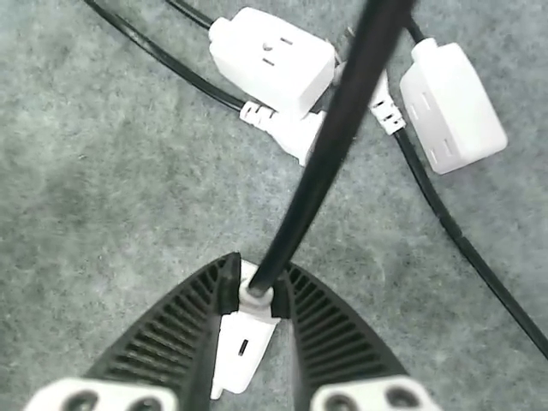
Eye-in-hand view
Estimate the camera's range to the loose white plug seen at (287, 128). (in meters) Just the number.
0.173
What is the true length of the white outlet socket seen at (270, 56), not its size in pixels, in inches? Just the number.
2.3
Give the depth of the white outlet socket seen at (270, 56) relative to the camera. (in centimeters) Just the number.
16.2
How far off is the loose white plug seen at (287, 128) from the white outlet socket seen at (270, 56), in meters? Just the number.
0.031
